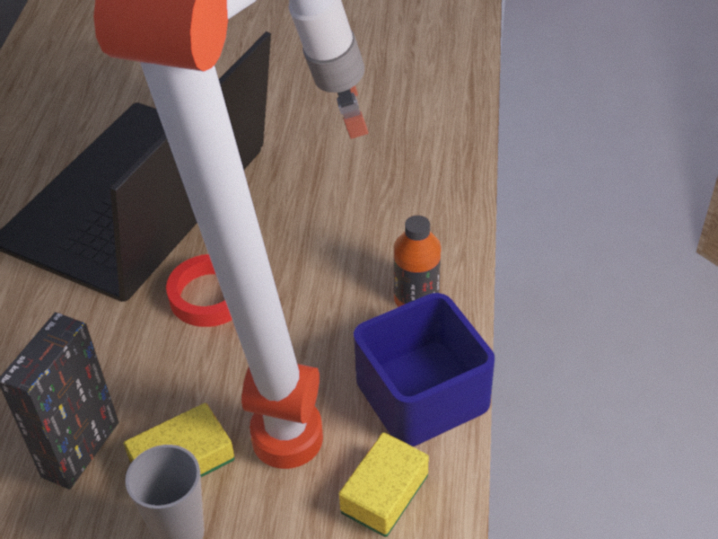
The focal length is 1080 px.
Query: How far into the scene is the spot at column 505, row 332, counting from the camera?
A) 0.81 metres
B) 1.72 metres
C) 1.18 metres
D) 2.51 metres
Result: D
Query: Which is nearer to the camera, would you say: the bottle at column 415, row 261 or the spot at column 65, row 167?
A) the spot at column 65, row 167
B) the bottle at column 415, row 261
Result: B
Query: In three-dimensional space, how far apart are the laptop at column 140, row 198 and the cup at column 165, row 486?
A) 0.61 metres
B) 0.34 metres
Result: B
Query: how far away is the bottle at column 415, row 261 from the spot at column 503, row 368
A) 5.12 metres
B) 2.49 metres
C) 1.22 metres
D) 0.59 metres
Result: C
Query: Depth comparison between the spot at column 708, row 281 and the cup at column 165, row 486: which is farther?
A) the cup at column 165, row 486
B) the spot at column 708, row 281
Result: B
